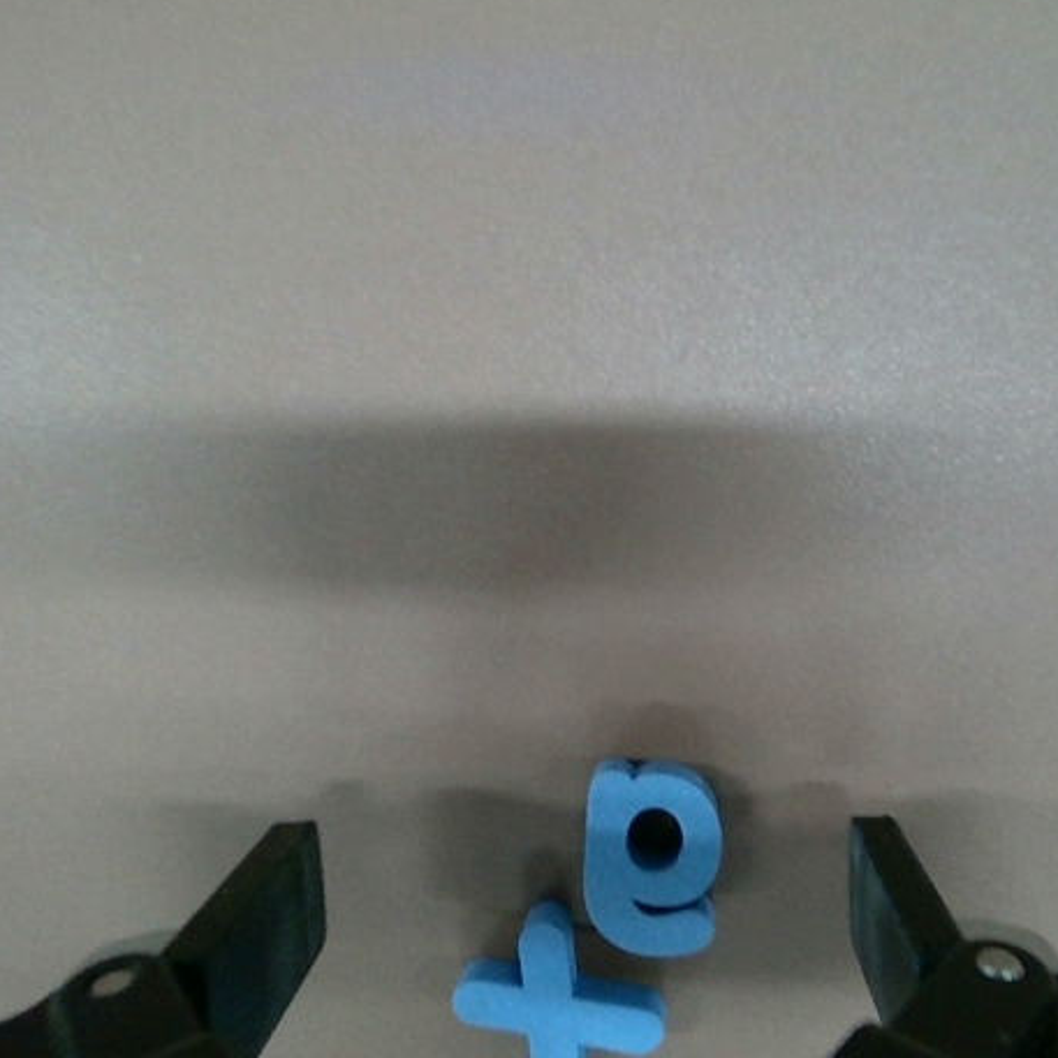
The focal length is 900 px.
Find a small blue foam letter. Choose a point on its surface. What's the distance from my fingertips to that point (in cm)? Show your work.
Where the fingertips would meet: at (587, 832), depth ≈ 16.4 cm
Small blue foam letter: at (654, 832), depth ≈ 16.0 cm
Ahead = object depth − fingertip depth = 16.0 − 16.4 = -0.4 cm
Right of the fingertips ≈ 1.2 cm
Down from the fingertips ≈ -0.1 cm
Straight-line distance = √(ahead² + right² + down²) = √((-0.4)² + 1.2² + (-0.1)²) = 1.3 cm
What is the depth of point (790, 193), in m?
0.149
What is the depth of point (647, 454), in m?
0.154
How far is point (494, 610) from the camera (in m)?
0.159
